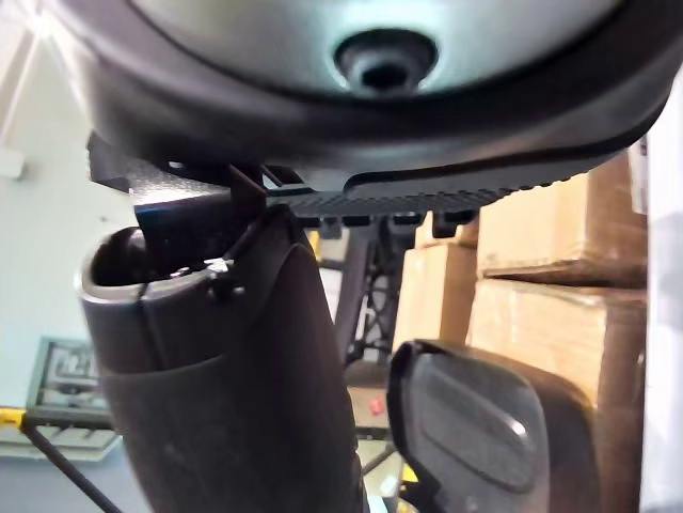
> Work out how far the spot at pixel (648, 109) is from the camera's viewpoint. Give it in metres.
0.054
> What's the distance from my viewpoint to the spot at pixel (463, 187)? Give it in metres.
0.071
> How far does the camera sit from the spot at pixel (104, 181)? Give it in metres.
0.064
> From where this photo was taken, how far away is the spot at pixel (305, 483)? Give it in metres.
0.071
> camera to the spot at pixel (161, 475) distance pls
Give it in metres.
0.061
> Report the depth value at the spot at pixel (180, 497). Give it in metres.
0.063
